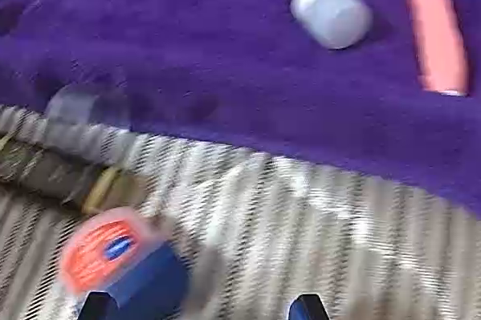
Estimate depth: the orange lid. Answer in a sentence.
Answer: Judging by eye, the orange lid is 147 mm from the camera.
The length of the orange lid is what? Answer in a sentence.
Answer: A ruler laid along the orange lid would read about 32 mm.
